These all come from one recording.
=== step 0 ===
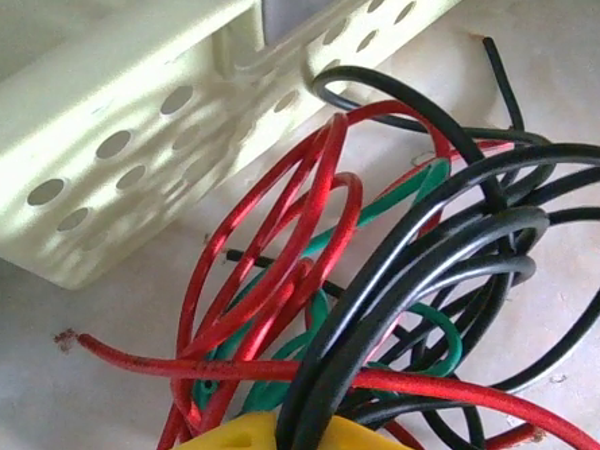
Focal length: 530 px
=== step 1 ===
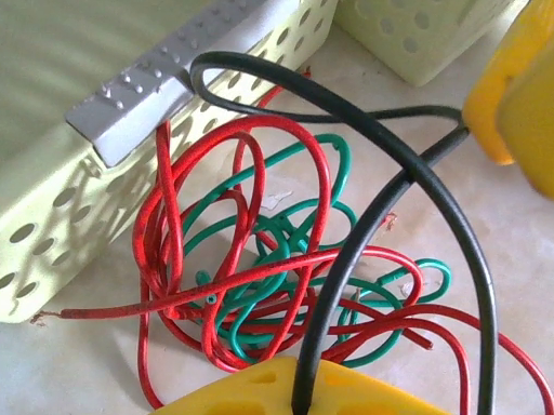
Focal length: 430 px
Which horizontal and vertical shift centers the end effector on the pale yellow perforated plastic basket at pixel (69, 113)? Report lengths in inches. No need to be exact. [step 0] left 1, up 2
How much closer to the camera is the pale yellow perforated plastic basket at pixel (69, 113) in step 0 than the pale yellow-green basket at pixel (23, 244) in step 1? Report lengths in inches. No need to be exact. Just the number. 2
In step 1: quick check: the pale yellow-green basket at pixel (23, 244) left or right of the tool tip left
